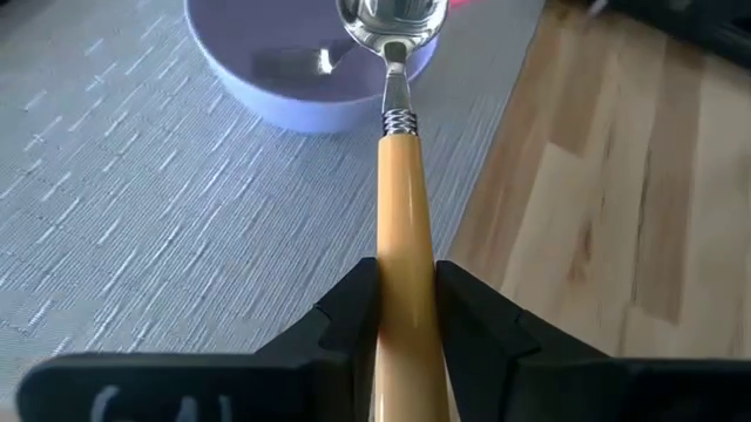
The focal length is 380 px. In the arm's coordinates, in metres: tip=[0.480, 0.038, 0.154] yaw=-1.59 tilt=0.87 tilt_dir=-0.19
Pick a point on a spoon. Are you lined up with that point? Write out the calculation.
Spoon: at (399, 176)
Spot straight below the gripper: (413, 280)
Gap right in the image ≈ -0.007 m
Gap up in the image ≈ 0.024 m
Image right, in the arm's axes = (cos(yaw), sin(yaw)) = (cos(-1.59), sin(-1.59)) = (-0.019, -1.000)
Image up, in the arm's axes = (-sin(yaw), cos(yaw)) = (1.000, -0.019)
Move = gap right × image right + gap up × image up = -0.007 × (-0.019, -1.000) + 0.024 × (1.000, -0.019) = (0.024, 0.007) m
Target = tip + move = (0.480, 0.038) + (0.024, 0.007) = (0.504, 0.045) m
Length of the move = √(0.024² + 0.007²) = 0.025 m
Lined up (within 0.02 m)? 0.025 ≥ 0.02, so no
